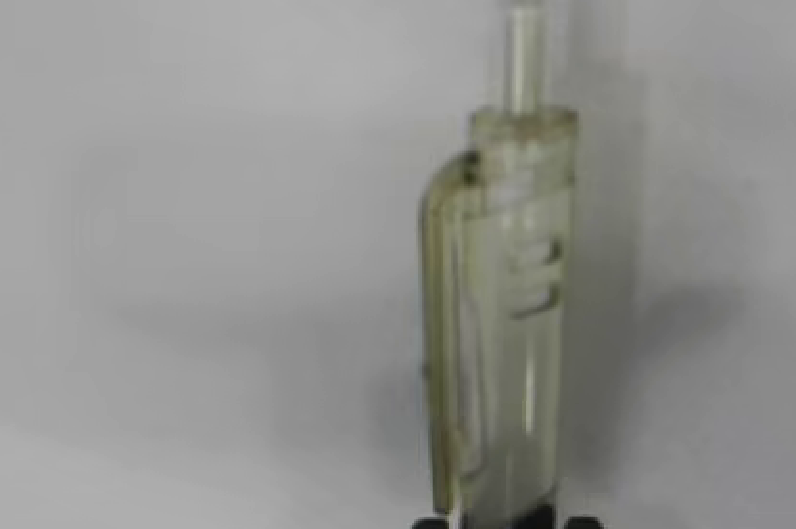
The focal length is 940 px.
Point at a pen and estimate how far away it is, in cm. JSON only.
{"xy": [511, 386], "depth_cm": 9.7}
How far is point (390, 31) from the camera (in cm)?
10.8
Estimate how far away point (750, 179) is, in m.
0.11
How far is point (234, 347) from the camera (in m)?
0.13
